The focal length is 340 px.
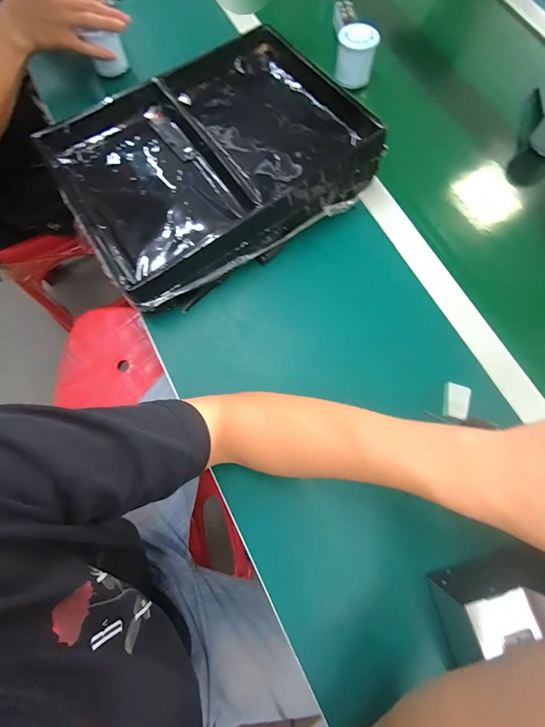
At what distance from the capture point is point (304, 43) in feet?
2.34

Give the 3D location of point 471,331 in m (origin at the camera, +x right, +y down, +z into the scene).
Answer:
(0.250, -0.041, 0.429)

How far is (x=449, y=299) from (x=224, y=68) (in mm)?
470

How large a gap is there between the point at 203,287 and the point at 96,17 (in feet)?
1.42

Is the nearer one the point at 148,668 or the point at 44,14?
the point at 148,668

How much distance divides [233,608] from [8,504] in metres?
0.47

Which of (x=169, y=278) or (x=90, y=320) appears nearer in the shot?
(x=169, y=278)

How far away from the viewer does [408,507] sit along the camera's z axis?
15.16 inches

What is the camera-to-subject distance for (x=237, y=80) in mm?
517

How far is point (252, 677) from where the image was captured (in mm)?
505

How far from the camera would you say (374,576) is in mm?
370

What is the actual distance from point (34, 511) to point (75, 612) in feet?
0.30

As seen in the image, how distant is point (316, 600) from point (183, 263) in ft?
1.32

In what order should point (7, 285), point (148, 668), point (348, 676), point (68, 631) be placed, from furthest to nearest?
point (7, 285) > point (348, 676) > point (148, 668) > point (68, 631)

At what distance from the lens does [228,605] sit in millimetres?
535

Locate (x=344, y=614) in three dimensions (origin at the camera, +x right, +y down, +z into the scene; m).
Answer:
(0.076, 0.266, 0.361)

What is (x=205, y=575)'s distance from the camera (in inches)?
22.41

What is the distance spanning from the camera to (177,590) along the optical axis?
0.49m

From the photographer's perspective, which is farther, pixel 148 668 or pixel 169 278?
pixel 169 278

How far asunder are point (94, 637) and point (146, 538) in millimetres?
308

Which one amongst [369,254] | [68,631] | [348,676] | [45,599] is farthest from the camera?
[369,254]

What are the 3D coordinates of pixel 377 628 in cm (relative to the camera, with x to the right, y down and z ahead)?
(10.6, 26.9, 34.6)

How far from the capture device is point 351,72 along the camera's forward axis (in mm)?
533
